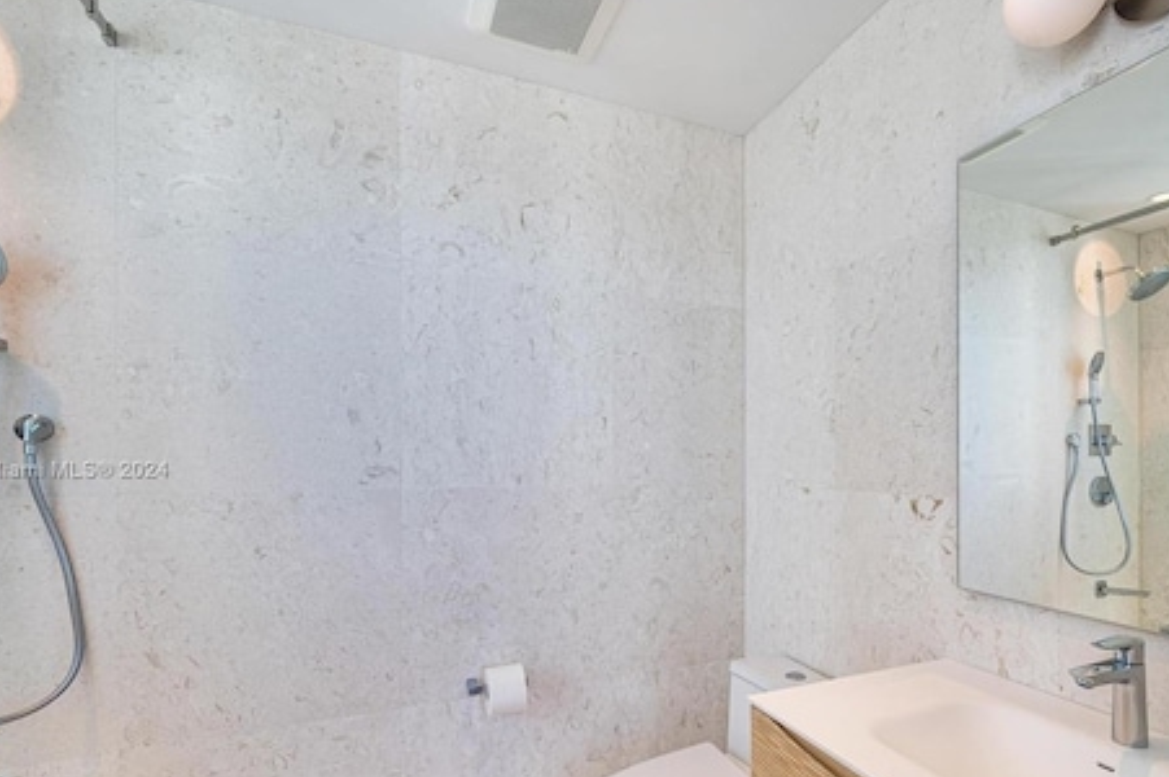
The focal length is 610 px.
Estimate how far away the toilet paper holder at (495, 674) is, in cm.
176.4
